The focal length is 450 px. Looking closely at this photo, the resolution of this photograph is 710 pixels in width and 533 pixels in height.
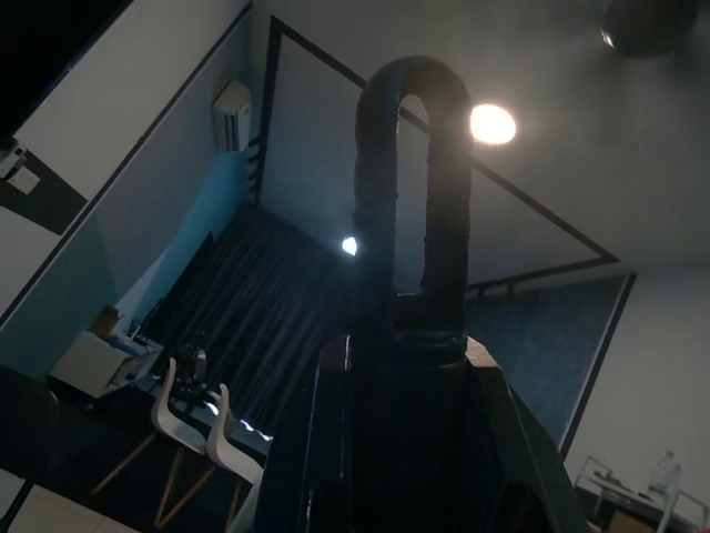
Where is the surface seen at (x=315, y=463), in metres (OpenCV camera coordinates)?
(-0.006, 0.030, 0.066)

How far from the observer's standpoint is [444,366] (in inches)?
3.20

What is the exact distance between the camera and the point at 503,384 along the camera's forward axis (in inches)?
3.29

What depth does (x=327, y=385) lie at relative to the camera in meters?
0.082

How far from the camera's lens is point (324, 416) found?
74mm

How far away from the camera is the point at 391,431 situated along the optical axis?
0.269ft

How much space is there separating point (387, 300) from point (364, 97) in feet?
0.118

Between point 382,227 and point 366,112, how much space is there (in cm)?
2.0

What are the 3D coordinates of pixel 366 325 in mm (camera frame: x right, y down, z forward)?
(2, 12, 81)

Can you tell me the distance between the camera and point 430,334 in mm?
80

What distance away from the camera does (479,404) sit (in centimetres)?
8.0

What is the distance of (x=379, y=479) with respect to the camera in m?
0.084

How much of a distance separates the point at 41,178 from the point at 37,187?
38 mm

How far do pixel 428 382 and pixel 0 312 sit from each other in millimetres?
2443

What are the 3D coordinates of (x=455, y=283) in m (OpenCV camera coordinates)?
(0.019, 0.004, 0.085)

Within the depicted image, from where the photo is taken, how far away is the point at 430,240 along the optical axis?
0.279 ft
